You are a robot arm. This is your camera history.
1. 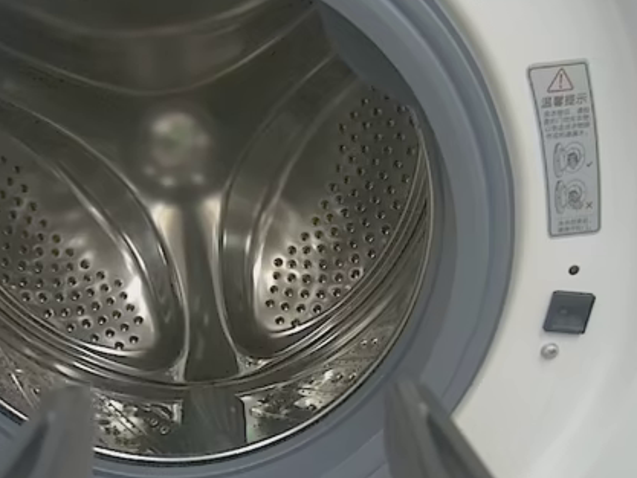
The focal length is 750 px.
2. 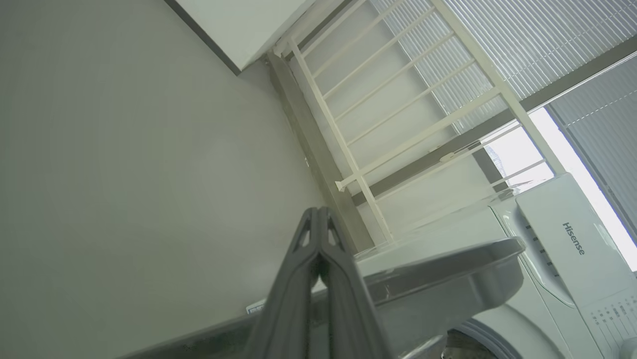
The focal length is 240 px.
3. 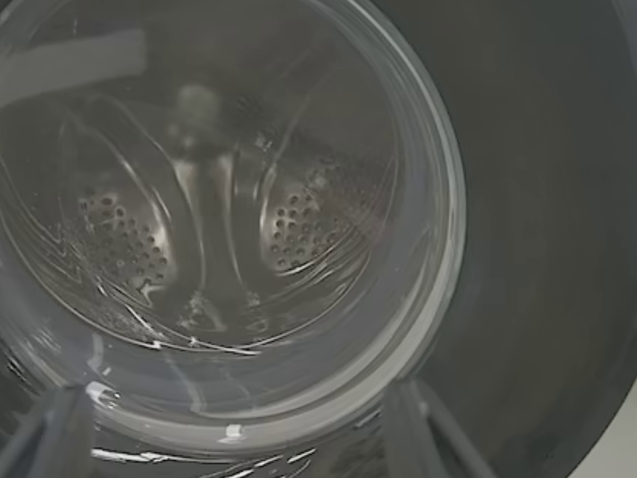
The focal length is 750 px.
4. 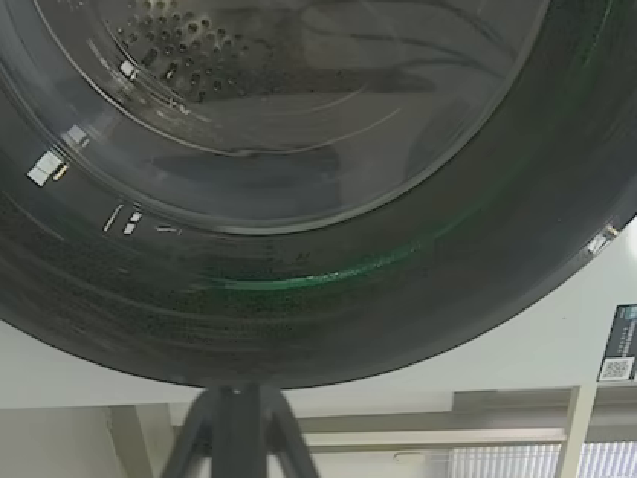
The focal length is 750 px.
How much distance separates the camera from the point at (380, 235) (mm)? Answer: Somewhere near 424 mm.
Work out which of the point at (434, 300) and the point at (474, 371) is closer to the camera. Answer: That's the point at (434, 300).
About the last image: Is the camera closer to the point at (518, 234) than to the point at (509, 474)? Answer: yes
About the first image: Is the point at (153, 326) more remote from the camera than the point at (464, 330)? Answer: yes
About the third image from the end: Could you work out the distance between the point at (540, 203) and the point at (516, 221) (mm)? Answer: 47 mm or so.
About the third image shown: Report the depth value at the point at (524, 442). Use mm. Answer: Looks like 420 mm.
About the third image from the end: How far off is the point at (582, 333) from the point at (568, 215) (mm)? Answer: About 185 mm.
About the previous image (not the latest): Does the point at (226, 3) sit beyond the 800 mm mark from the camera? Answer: no
